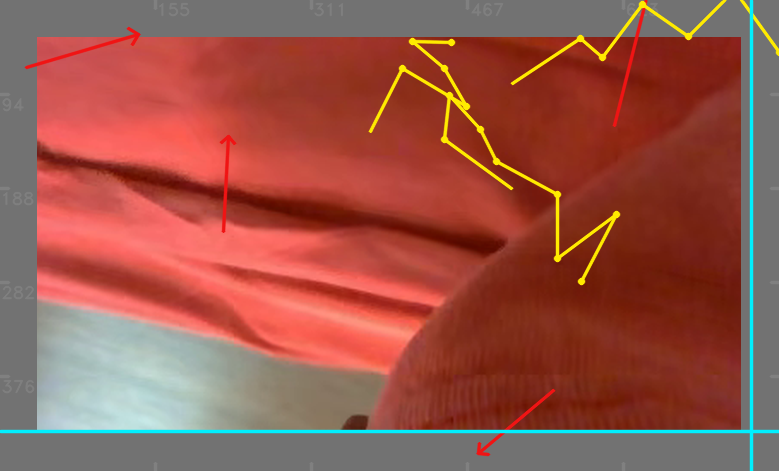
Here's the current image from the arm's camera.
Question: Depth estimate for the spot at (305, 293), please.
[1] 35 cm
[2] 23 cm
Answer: 2

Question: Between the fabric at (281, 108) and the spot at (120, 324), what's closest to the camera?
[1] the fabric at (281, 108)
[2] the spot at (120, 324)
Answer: 1

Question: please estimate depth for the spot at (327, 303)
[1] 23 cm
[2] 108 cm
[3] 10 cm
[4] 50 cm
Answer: 1

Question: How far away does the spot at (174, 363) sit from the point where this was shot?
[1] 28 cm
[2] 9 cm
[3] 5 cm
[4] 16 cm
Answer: 1

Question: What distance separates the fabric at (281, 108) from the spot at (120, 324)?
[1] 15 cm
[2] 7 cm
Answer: 1

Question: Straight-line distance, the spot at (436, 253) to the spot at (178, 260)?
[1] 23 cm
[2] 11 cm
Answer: 2

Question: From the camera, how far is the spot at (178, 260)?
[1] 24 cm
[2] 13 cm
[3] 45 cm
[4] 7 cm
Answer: 1

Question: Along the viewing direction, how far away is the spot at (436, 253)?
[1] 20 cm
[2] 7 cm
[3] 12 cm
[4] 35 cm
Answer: 1

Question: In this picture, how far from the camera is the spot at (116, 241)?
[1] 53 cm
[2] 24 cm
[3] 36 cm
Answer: 2

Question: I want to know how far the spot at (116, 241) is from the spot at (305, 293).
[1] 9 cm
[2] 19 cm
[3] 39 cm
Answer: 1

